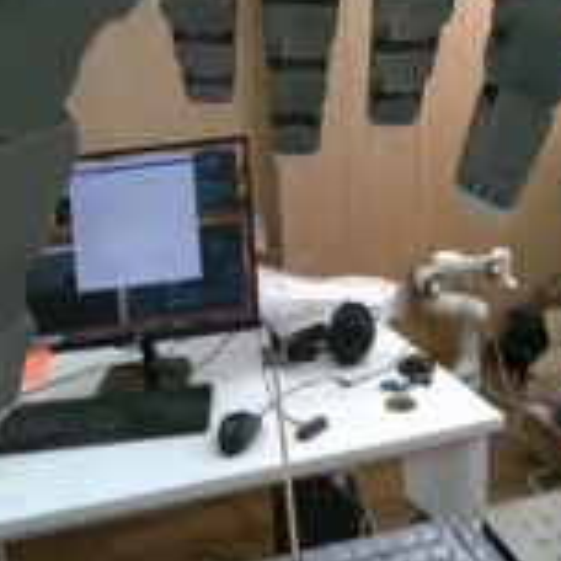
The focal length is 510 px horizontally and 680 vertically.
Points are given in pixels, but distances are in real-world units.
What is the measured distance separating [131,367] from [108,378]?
0.189ft

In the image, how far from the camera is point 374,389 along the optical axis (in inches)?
40.48

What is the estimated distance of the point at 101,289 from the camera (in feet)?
3.62

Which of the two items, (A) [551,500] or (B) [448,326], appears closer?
(A) [551,500]

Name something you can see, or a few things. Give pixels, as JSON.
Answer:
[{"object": "stick", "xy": [286, 481]}]

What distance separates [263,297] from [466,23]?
230.8 cm

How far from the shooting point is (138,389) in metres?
1.07

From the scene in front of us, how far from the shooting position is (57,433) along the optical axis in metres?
0.93

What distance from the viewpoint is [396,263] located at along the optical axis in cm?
290.4

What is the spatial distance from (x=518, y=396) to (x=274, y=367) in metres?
2.21

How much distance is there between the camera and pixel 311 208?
2.75 m

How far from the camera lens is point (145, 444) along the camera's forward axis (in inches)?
35.40

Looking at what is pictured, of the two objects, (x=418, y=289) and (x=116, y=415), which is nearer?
(x=116, y=415)

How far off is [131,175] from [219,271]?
248 mm

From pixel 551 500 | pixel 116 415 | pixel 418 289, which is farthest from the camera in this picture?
pixel 418 289

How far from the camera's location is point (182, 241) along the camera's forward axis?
1.11 metres

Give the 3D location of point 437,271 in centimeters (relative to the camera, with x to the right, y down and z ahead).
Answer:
(83.7, -3.5, 272.8)

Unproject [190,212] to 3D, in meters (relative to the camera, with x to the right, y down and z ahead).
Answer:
(-0.198, -0.112, 1.108)
